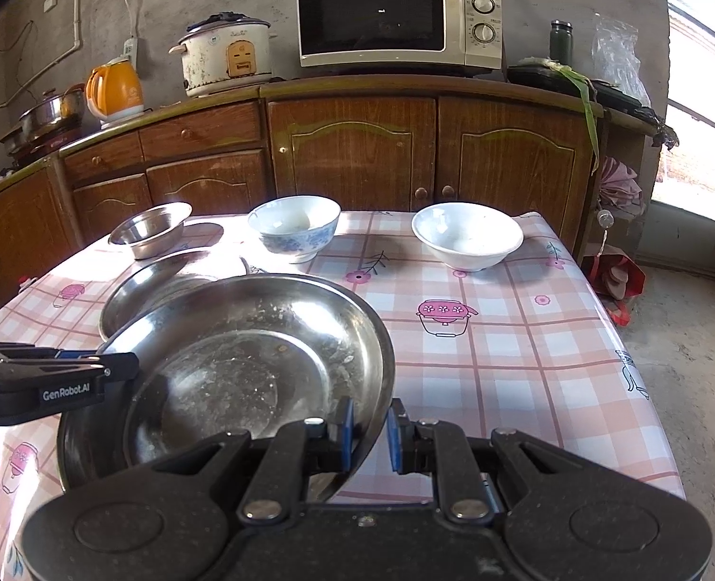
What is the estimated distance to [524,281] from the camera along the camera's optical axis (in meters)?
0.427

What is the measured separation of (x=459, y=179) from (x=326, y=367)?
67.2 cm

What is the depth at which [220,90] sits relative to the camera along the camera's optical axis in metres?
0.829

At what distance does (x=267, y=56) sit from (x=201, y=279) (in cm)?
79.2

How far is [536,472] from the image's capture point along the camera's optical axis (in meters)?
0.061

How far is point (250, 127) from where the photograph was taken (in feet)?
2.455

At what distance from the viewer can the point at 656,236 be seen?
129.6 centimetres

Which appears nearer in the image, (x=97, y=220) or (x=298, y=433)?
(x=298, y=433)

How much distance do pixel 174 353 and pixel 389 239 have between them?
1.282 ft

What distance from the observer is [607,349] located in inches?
12.03

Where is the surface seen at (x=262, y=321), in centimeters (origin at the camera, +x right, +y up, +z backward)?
(-6.2, -2.0, -22.4)

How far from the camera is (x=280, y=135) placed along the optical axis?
0.751 metres

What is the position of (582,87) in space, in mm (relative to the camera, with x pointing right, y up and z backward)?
(454, 433, -532)

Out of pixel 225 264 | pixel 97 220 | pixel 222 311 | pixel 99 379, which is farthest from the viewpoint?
pixel 97 220

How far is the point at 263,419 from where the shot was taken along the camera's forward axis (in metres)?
0.172

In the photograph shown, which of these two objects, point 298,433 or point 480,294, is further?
point 480,294

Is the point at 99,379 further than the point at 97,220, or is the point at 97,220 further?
the point at 97,220

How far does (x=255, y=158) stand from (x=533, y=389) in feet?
2.526

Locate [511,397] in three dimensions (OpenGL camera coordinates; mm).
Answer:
(137, -93, -283)

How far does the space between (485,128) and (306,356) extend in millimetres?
680

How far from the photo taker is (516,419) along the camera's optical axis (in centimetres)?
26.3

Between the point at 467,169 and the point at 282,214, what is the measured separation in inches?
17.17

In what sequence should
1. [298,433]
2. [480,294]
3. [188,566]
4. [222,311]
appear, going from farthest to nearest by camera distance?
[480,294]
[222,311]
[298,433]
[188,566]
